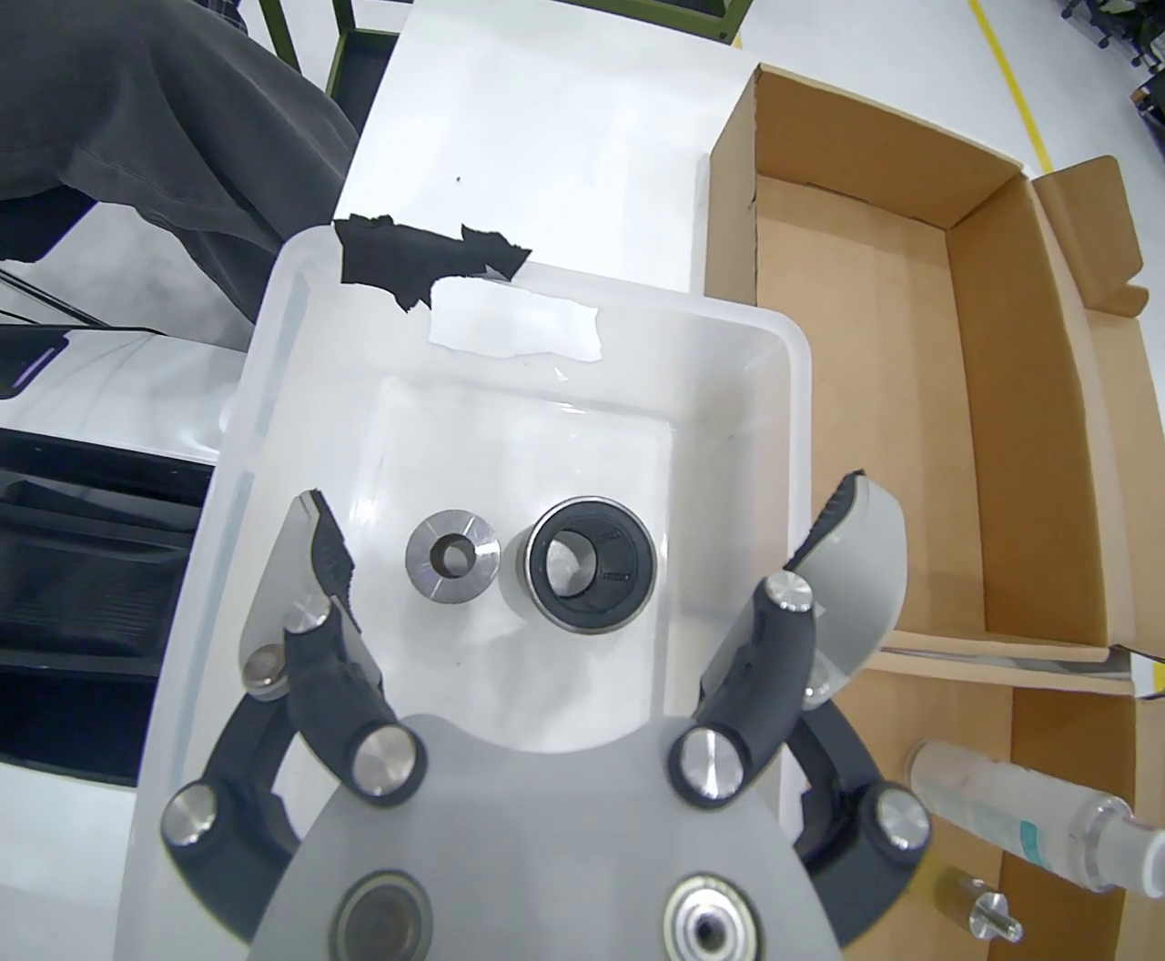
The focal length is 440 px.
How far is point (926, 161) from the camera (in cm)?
27.4
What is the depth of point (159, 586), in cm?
46.5
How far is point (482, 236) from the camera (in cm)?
14.7
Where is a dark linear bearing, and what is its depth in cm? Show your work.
Position in the image: (621, 585)
Edge pixels: (561, 503), (619, 626)
Span in the image = √((619 − 561)² + (626 − 503)²) = 136 px
Actual span ≈ 5.0 cm
Distance = focal length × actual span / span in the image = 440 × 5.0 / 136 = 16.2 cm
